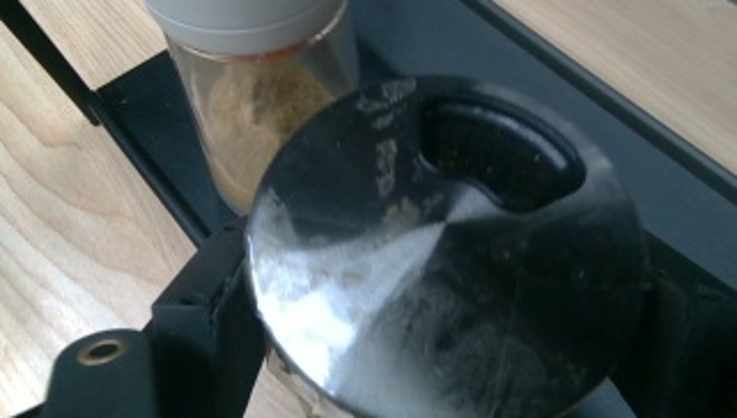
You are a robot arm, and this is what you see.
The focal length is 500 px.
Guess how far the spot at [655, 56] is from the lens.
From the lens, the spot at [655, 56] is about 10.6 inches away.
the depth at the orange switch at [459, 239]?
The camera can't see the orange switch from here.
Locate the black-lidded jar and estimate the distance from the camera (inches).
[446, 249], 2.8 inches
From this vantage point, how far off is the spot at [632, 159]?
From the viewpoint of this photo, the spot at [632, 159] is 9.0 inches away.
